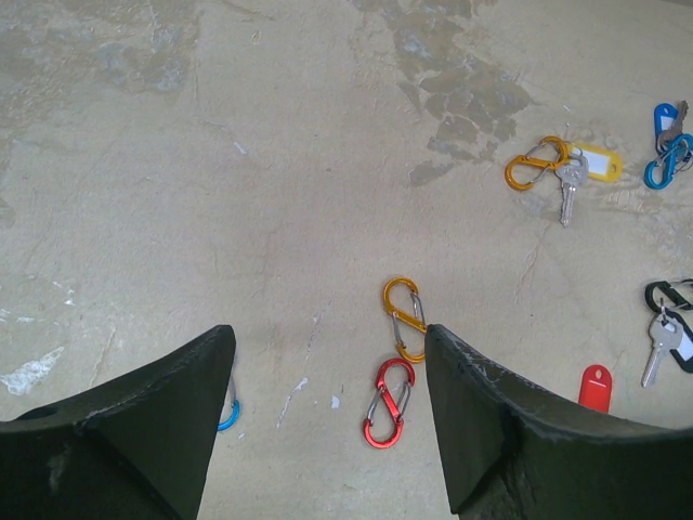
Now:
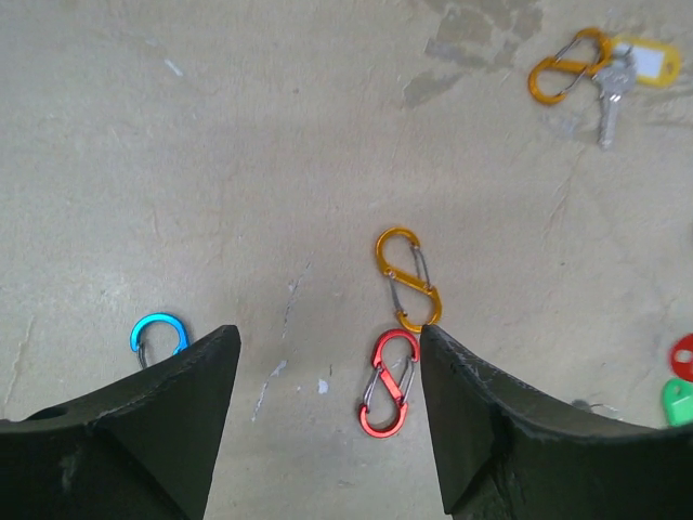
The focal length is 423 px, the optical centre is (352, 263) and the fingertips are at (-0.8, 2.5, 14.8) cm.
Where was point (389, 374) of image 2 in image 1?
[390, 395]
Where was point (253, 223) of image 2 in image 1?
[290, 267]
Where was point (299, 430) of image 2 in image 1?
[314, 438]
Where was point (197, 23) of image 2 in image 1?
[260, 117]
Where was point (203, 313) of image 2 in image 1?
[245, 335]
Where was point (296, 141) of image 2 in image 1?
[326, 207]
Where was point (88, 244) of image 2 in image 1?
[163, 274]
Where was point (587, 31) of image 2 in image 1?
[550, 138]
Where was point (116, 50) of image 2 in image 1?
[199, 133]
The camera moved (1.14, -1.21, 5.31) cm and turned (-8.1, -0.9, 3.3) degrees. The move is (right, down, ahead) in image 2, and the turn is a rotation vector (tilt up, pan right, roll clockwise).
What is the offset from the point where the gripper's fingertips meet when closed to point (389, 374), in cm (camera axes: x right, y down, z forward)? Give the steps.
Match in image 1: (390, 395)
Lens distortion: small
With the camera's turn undone = (390, 395) rotated by (8.1, 0.9, -3.3) degrees = (401, 329)
Parallax in y = 329 - 374 = -45 px
Pixels from centre = 329 - 263 = 66 px
Depth = (focal length · move down - pixels from centre · move ahead) / parallax = (423 · (-1.21) - 66 · 5.31) / (-45) = (-511.83 - 350.46) / (-45) = -862.29 / (-45) = 19.2 cm
Right of the camera = (x - centre x) · depth / focal length = (389 - 352) · 19.2 / 423 = 1.7 cm
Down from the camera = (y - centre y) · depth / focal length = (374 - 263) · 19.2 / 423 = 5.0 cm
From the fingertips = (right, down, depth) - fingertips = (1.7, 5.0, 19.2) - (-0.8, 2.5, 14.8) = (2.5, 2.5, 4.4) cm
Between the fingers? no
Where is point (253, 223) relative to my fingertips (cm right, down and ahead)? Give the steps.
Match in image 1: (290, 267)
Lens distortion: small
With the camera's turn undone = (290, 267) rotated by (8.1, 0.9, -3.3) degrees = (295, 210)
Parallax in x = 295 - 253 = 42 px
Pixels from centre = 295 - 352 = -57 px
Depth = (focal length · move right - pixels from centre · move ahead) / parallax = (423 · 1.14 - (-57) · 5.31) / 42 = (482.22 - (-302.67)) / 42 = 784.89 / 42 = 18.7 cm
Right of the camera = (x - centre x) · depth / focal length = (253 - 352) · 18.7 / 423 = -4.4 cm
Down from the camera = (y - centre y) · depth / focal length = (223 - 263) · 18.7 / 423 = -1.8 cm
From the fingertips = (right, down, depth) - fingertips = (-4.4, -1.8, 18.7) - (-0.8, 2.5, 14.8) = (-3.6, -4.3, 3.9) cm
Between the fingers? no
